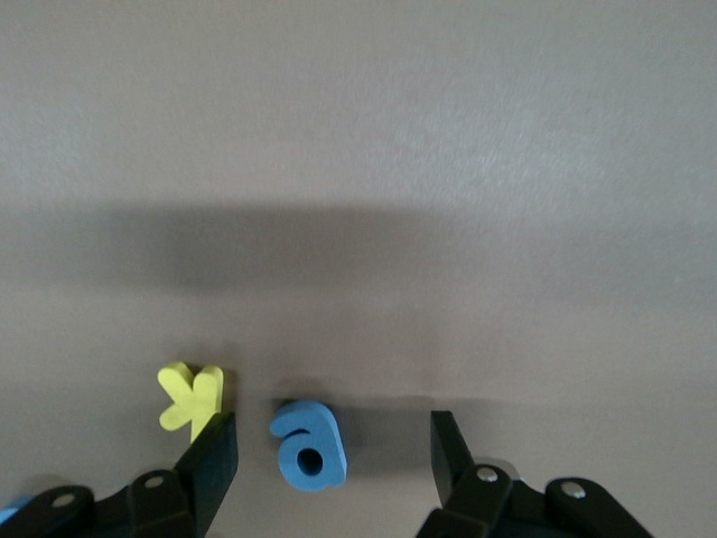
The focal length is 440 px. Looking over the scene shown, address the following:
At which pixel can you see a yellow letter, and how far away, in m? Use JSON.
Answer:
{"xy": [194, 399], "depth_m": 0.157}

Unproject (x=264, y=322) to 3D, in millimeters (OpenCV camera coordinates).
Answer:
(-35, 19, 159)

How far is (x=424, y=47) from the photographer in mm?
142

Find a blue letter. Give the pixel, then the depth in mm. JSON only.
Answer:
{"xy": [308, 443], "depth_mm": 160}

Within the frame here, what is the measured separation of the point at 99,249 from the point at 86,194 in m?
0.020

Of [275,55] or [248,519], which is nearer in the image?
[275,55]

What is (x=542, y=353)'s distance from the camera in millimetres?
157

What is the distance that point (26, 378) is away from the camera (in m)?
0.165

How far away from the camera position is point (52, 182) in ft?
0.503

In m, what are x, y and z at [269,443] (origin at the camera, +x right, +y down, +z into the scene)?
(-0.035, 0.066, 0.166)

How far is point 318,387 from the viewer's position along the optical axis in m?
0.162

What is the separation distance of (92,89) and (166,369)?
0.101m

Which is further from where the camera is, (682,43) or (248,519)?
(248,519)

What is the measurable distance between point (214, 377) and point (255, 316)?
2.6 centimetres

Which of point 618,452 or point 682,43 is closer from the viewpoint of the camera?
point 682,43

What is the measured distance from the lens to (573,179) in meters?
0.147

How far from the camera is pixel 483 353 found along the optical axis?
158 millimetres

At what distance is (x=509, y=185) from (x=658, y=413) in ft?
0.335

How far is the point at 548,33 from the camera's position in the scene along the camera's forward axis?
0.140 m
